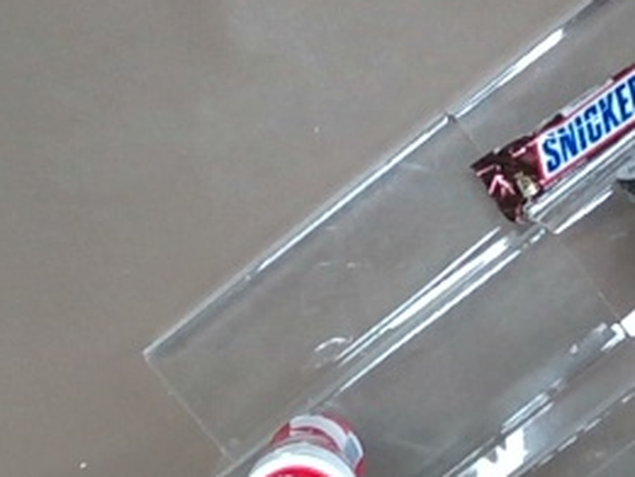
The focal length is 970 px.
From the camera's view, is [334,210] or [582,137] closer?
[582,137]

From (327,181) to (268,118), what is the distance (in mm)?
52

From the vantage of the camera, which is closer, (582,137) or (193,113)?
(582,137)

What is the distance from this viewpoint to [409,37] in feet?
1.905

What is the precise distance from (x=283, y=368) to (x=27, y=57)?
0.783ft

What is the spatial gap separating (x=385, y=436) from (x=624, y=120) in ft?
0.800

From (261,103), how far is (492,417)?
23.8 cm

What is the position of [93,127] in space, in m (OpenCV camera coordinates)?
(-0.132, -0.066, 0.601)

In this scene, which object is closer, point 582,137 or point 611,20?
point 582,137

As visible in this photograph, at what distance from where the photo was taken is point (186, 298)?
60.1 centimetres

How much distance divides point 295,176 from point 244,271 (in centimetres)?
6.5

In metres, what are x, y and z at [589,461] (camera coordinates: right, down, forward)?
(0.138, 0.114, 0.476)

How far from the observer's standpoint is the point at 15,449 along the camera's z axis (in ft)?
2.027

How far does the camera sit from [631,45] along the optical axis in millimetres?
559

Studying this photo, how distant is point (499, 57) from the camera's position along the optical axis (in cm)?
57.4

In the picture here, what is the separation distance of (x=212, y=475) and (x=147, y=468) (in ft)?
0.139

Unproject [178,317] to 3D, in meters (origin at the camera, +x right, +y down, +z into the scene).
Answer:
(-0.083, 0.048, 0.601)

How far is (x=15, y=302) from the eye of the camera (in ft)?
2.005

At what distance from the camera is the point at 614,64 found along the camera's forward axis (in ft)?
1.839

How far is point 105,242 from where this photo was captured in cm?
60.4

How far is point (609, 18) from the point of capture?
1.845 feet
